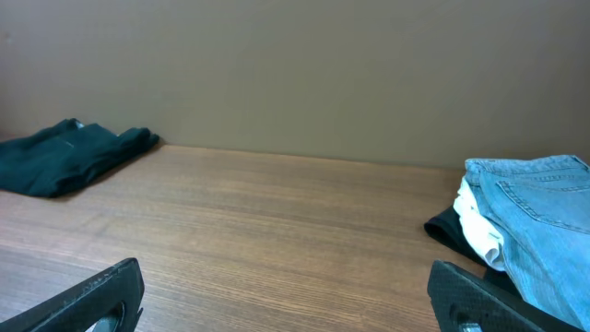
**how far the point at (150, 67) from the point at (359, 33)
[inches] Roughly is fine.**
around 17in

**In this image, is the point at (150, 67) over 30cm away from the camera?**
yes

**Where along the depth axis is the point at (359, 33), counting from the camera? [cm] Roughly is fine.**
around 52cm

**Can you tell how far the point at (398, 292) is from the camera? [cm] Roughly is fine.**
around 32cm

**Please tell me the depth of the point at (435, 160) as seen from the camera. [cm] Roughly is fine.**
around 59cm

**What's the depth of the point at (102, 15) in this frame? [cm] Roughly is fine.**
around 61cm

